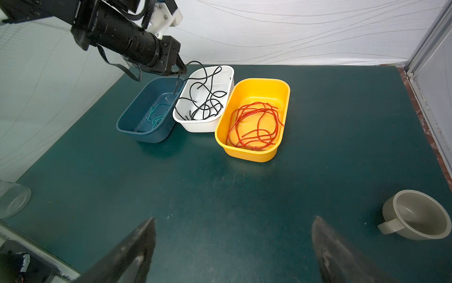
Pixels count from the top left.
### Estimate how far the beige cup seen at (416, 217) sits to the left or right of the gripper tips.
Roughly 317 millimetres to the right for the beige cup seen at (416, 217).

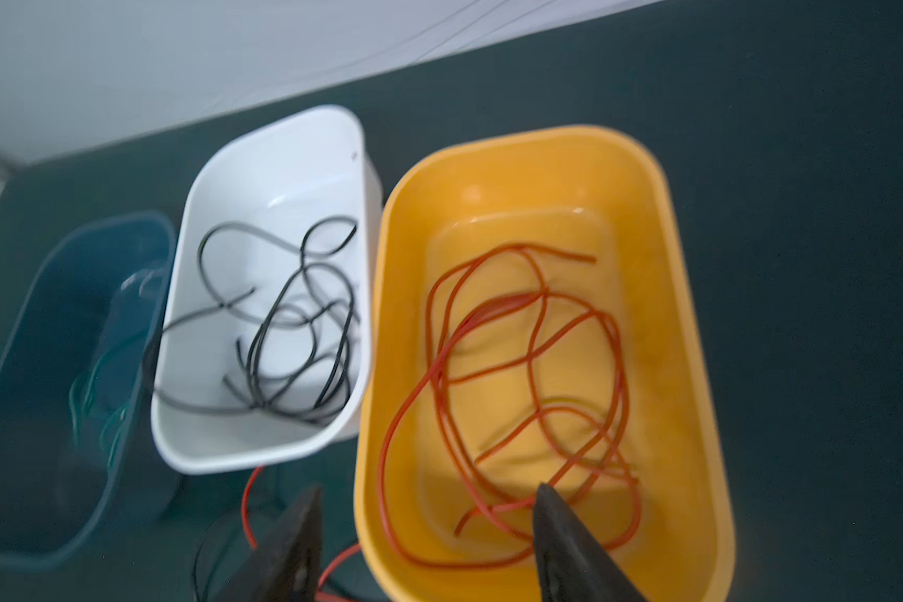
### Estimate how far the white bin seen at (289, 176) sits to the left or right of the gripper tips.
Roughly 123 millimetres to the left for the white bin seen at (289, 176).

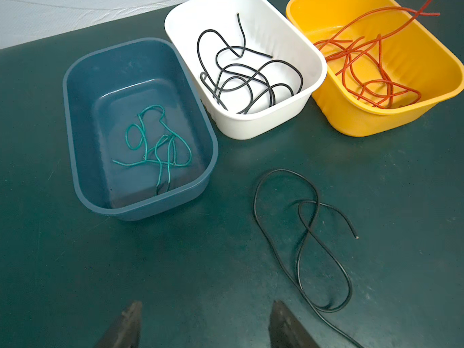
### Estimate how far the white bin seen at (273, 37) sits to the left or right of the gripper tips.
Roughly 120 millimetres to the right for the white bin seen at (273, 37).

